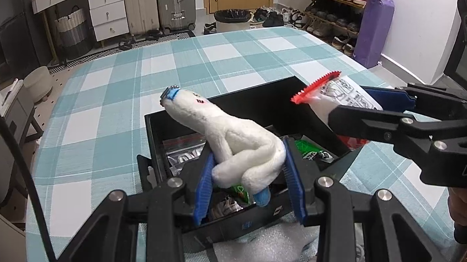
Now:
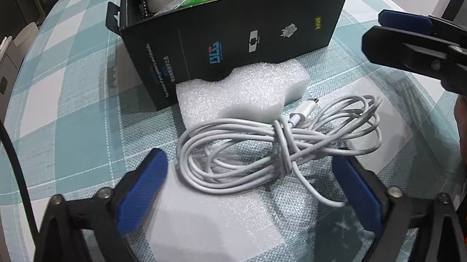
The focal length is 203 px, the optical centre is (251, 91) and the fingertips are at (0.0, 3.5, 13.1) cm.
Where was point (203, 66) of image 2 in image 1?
[235, 231]
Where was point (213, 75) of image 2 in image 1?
[242, 233]
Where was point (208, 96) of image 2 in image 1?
[241, 256]
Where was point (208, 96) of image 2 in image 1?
[241, 254]
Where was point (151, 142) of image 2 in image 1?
out of view
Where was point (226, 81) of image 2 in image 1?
[255, 242]
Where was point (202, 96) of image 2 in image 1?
[236, 255]
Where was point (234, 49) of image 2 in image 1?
[261, 217]
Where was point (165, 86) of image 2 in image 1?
[203, 244]
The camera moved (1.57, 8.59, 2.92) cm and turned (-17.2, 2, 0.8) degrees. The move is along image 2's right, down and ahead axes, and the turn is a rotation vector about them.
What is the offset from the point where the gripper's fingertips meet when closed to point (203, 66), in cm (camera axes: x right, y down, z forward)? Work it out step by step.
Match in image 1: (235, 231)
Lens distortion: too large to triangulate
Depth by eye ≈ 13.2 cm
Right of the camera = (x - centre x) * depth / focal length = (203 - 251) * 13.2 / 203 = -3.1 cm
Down from the camera = (y - centre y) * depth / focal length = (66 - 91) * 13.2 / 203 = -1.6 cm
From the fingertips = (right, down, depth) - fingertips = (-3.1, -1.6, 13.2) - (0.0, 3.5, 13.1) = (-3.1, -5.1, 0.1) cm
Between the fingers? no
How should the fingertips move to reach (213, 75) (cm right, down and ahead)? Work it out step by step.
Match in image 1: (242, 233)
Lens distortion: too large to triangulate
Depth by eye ≈ 14.4 cm
Right of the camera = (x - centre x) * depth / focal length = (213 - 251) * 14.4 / 203 = -2.7 cm
Down from the camera = (y - centre y) * depth / focal length = (75 - 91) * 14.4 / 203 = -1.1 cm
From the fingertips = (right, down, depth) - fingertips = (-2.7, -1.1, 14.4) - (0.0, 3.5, 13.1) = (-2.7, -4.6, 1.3) cm
Between the fingers? no
